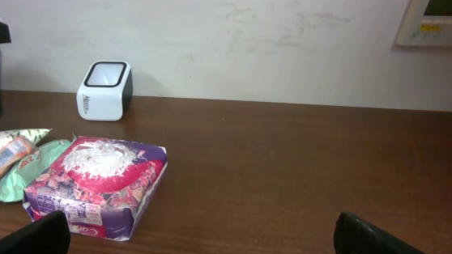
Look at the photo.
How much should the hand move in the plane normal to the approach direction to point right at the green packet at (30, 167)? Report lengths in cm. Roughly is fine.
21 centimetres left and 11 centimetres down
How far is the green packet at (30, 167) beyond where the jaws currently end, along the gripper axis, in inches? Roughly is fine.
~8 inches
